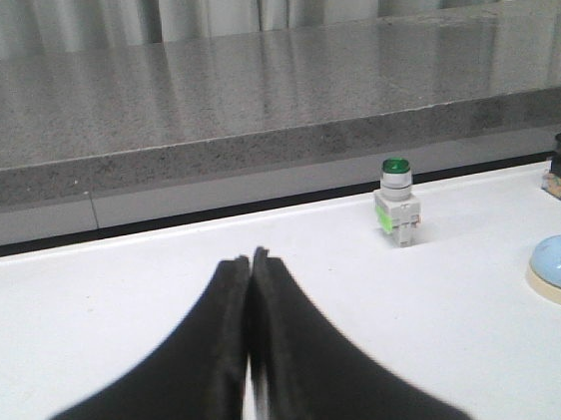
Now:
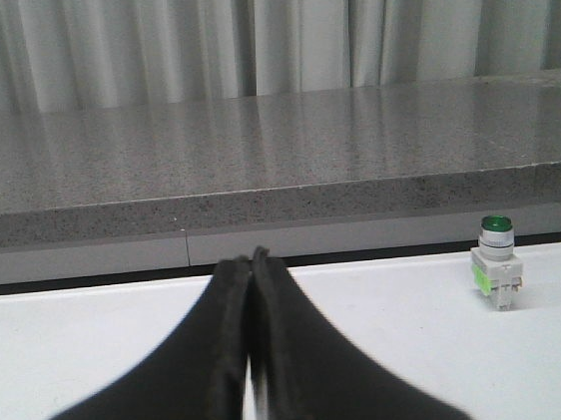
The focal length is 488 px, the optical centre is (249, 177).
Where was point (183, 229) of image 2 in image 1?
[86, 192]
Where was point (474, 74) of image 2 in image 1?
[378, 15]
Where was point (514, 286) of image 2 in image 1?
[413, 223]
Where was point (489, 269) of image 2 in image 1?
[390, 210]
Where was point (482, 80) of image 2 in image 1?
[385, 21]
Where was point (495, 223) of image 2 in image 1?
[394, 166]
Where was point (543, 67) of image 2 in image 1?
[440, 6]
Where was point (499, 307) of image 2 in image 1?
[400, 244]
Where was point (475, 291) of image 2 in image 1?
[378, 230]
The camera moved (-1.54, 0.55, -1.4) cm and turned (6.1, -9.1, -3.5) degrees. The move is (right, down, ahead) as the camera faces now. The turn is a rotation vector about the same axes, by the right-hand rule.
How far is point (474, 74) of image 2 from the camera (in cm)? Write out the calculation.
Same point in image 1: (378, 15)
Lens distortion: small
Without the rotation = (378, 15) rotated by (-6.1, 9.1, 3.5) degrees = (469, 74)
Disparity in x = 469 - 474 = -5 px, too small to triangulate
Depth by eye ≈ 117.4 cm
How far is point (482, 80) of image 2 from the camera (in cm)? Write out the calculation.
Same point in image 1: (385, 21)
Lens distortion: small
Without the rotation = (385, 21) rotated by (-6.1, 9.1, 3.5) degrees = (476, 80)
Disparity in x = 476 - 482 = -6 px, too small to triangulate
Depth by eye ≈ 106.7 cm
